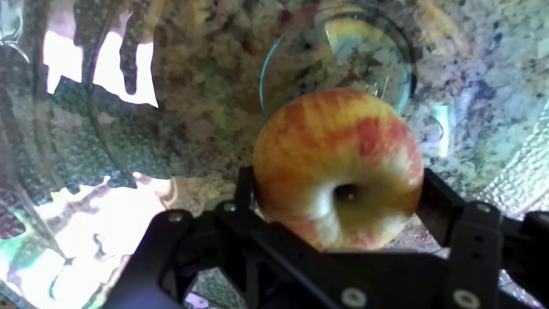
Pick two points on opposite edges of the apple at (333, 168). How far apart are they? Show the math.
Physical span ≈ 7.5 cm
Opposite edges: (254, 169), (423, 168)
Apparent span = sqrt((423 - 254)^2 + (169 - 168)^2) = 169 px
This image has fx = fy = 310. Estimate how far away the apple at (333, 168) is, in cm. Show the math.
Distance from the camera = focal length * physical span / apparent span = 310 * 7.5 / 169 = 13.8 cm
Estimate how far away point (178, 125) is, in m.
0.192
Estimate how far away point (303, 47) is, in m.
0.172
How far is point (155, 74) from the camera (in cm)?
17.6
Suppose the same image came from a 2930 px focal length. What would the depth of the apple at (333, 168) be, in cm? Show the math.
Distance from the camera = focal length * physical span / apparent span = 2930 * 7.5 / 169 = 130.0 cm
